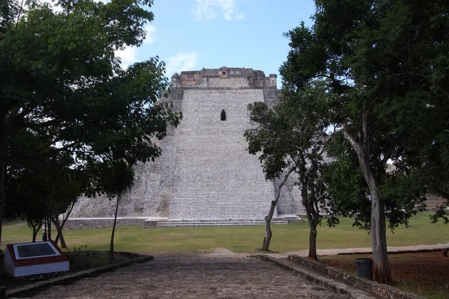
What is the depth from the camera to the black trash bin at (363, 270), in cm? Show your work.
Opposite edges: (367, 257), (367, 279)
Real size across the view ≈ 32.9 cm
Size in pixels = 279 - 257 = 22 px
Focal length ≈ 450 px
Depth = focal length × real size / size in pixels = 450 × 32.9 / 22 = 673.0 cm
